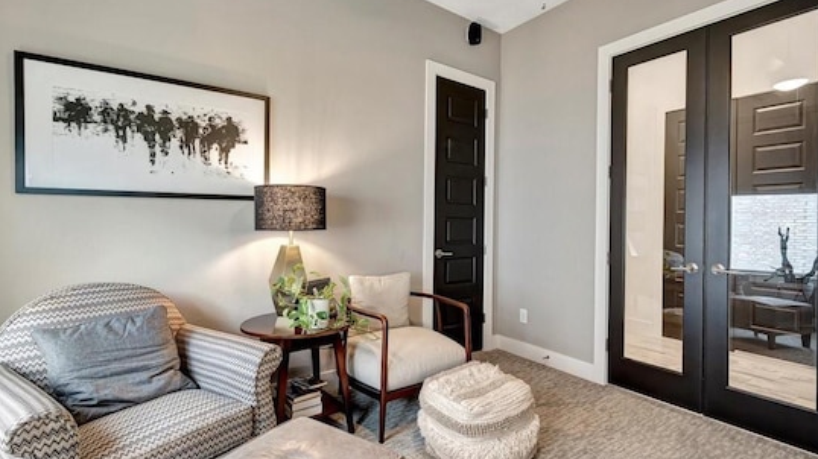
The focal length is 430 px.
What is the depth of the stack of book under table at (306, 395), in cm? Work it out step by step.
Opposite edges: (305, 378), (305, 417)
Physical span ≈ 22.6 cm
Apparent span = 417 − 378 = 39 px
Depth = focal length × physical span / apparent span = 430 × 22.6 / 39 = 249.2 cm
